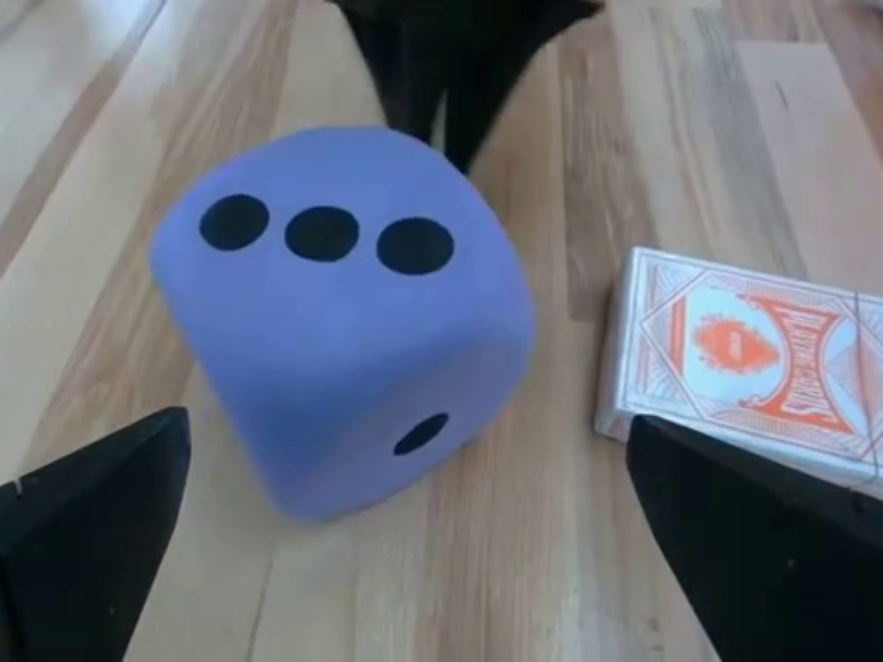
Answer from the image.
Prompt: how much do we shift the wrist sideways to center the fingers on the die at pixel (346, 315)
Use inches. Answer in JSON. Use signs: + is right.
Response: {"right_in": -0.5}

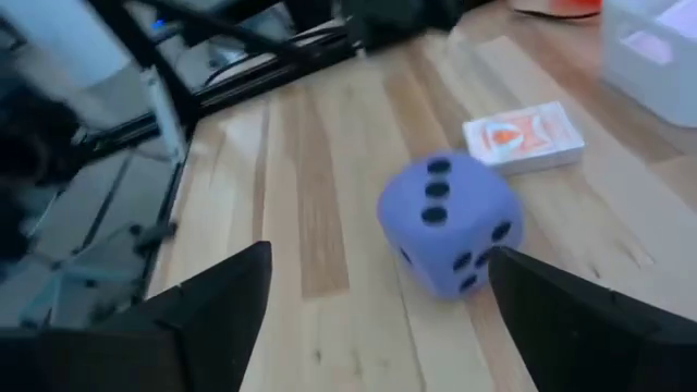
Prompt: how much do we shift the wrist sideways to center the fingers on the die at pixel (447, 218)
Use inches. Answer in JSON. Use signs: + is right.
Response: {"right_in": 2.1}

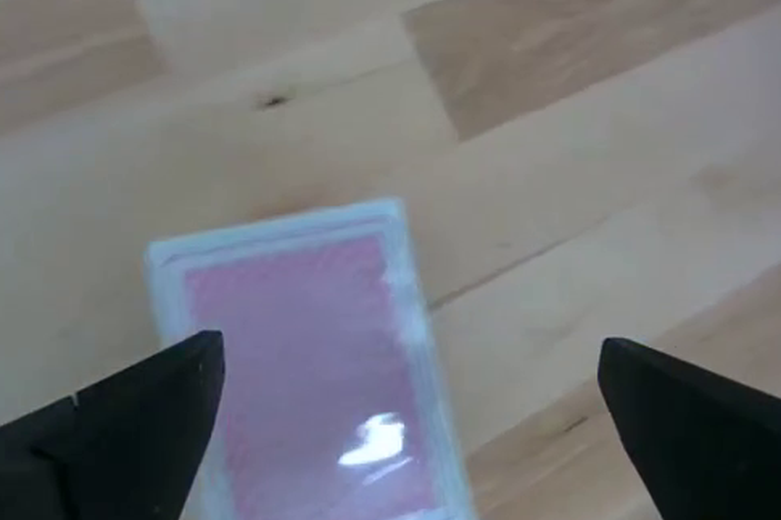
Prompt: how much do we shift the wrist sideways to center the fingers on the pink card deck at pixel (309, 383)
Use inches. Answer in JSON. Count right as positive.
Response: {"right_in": -1.0}

